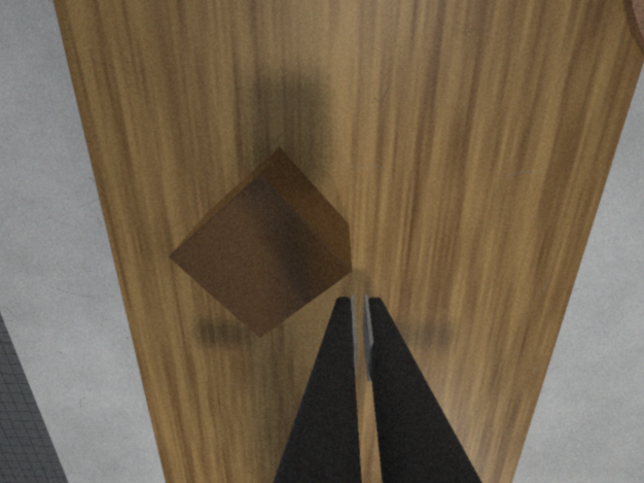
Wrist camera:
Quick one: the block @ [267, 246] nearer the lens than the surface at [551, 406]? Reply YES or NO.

YES

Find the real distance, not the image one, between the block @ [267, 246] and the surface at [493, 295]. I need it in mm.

119 millimeters

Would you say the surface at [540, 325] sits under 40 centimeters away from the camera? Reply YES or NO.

YES

